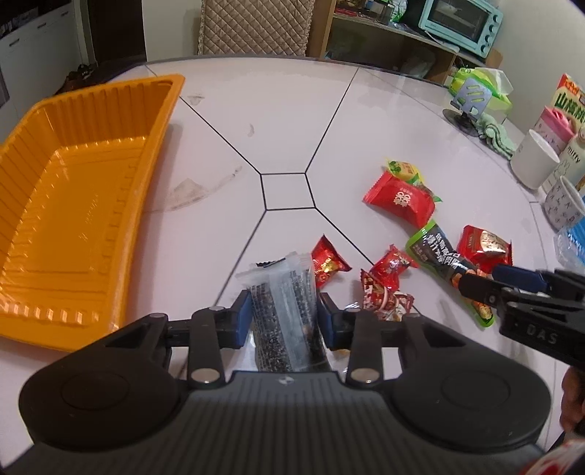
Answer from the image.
3D dist the spot at <493, 177> to the spot at <231, 11>:
101 centimeters
the spot at <310, 184> to the spot at <454, 281> dist:
16 centimeters
dist the spot at <442, 265> to the spot at <72, 230>:
34 centimeters
distance camera to the spot at <72, 230>:
20 centimeters
lens-to-spot at <454, 281> distance:
20 centimeters
the spot at <493, 177> camera distance:
34 centimeters
camera range to the spot at <111, 196>:
22 centimeters
viewer distance to the spot at <310, 184>:
26 centimeters
